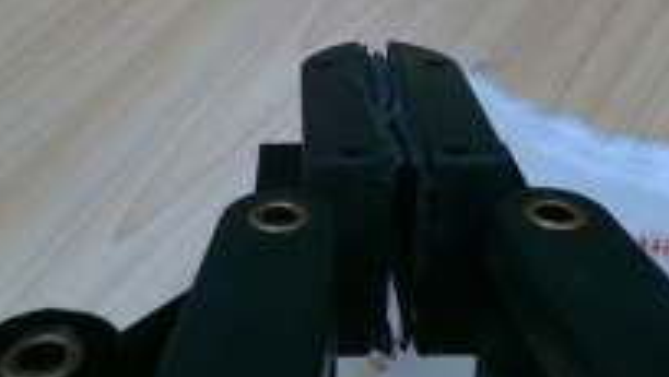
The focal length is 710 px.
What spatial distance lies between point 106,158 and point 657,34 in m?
0.162

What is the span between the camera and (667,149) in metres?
0.187

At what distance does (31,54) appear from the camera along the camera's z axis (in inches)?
8.68

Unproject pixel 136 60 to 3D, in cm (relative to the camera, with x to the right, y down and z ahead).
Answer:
(-6.1, -3.9, 21.5)

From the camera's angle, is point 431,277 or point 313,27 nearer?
point 431,277

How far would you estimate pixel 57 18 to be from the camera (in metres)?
0.227

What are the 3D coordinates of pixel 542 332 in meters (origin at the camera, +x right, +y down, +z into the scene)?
(0.019, 0.013, 0.068)

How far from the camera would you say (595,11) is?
0.209m

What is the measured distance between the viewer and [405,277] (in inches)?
3.75

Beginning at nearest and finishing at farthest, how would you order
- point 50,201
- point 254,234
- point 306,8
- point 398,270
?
point 254,234 < point 398,270 < point 50,201 < point 306,8

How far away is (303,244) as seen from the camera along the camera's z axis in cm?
7.4

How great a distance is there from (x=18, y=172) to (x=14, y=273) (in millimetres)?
31

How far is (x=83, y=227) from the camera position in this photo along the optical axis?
0.191 metres

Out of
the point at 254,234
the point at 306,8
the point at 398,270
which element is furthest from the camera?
the point at 306,8

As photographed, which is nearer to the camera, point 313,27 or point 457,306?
point 457,306

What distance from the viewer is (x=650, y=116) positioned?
193mm

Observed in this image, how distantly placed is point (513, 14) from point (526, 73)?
0.072 feet

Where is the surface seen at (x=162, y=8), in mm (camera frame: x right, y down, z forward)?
(-55, -58, 224)

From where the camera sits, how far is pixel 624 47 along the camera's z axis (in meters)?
0.203

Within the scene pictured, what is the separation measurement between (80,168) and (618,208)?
0.144 meters

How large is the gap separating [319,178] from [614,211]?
11.9 cm

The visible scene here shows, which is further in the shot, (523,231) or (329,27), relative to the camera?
(329,27)
